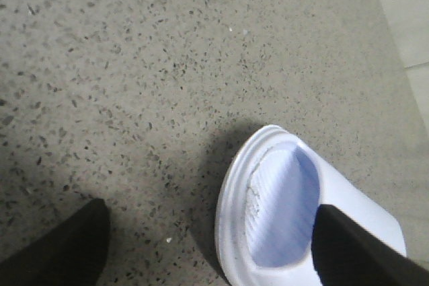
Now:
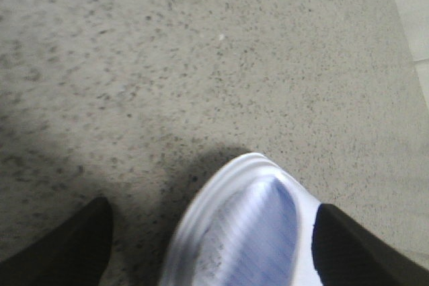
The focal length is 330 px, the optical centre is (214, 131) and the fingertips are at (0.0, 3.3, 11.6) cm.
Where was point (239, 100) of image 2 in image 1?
[261, 85]
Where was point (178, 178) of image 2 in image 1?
[217, 144]
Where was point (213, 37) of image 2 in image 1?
[239, 31]
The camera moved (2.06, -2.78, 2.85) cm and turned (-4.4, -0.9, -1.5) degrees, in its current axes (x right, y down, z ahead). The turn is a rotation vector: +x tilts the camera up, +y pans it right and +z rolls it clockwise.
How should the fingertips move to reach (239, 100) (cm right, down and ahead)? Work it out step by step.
Same point in image 1: (261, 85)
Lens distortion: small
Corrected for the turn = (261, 85) rotated by (4.4, 0.9, 1.5) degrees = (269, 60)
Parallax in y = 60 − 100 = -40 px
Pixels from centre = 60 − 131 = -71 px
Depth = (focal length × move down − pixels from centre × move ahead) / parallax = (330 × (-2.78) − (-71) × 2.85) / (-40) = (-917.4 − (-202.35)) / (-40) = -715.05 / (-40) = 17.9 cm
Right of the camera = (x − centre x) × depth / focal length = (239 − 214) × 17.9 / 330 = 1.4 cm
Down from the camera = (y − centre y) × depth / focal length = (100 − 131) × 17.9 / 330 = -1.7 cm
From the fingertips = (right, down, depth) − fingertips = (1.4, -1.7, 17.9) − (0.0, 3.3, 11.6) = (1.4, -5.0, 6.3) cm
Between the fingers? no
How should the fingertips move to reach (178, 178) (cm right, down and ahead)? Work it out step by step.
Same point in image 1: (217, 144)
Lens distortion: small
Corrected for the turn = (217, 144) rotated by (4.4, 0.9, 1.5) degrees = (222, 119)
Parallax in y = 119 − 178 = -59 px
Pixels from centre = 119 − 131 = -12 px
Depth = (focal length × move down − pixels from centre × move ahead) / parallax = (330 × (-2.78) − (-12) × 2.85) / (-59) = (-917.4 − (-34.2)) / (-59) = -883.2 / (-59) = 15.0 cm
Right of the camera = (x − centre x) × depth / focal length = (178 − 214) × 15.0 / 330 = -1.6 cm
Down from the camera = (y − centre y) × depth / focal length = (178 − 131) × 15.0 / 330 = 2.1 cm
From the fingertips = (right, down, depth) − fingertips = (-1.6, 2.1, 15.0) − (0.0, 3.3, 11.6) = (-1.6, -1.2, 3.4) cm
Between the fingers? no
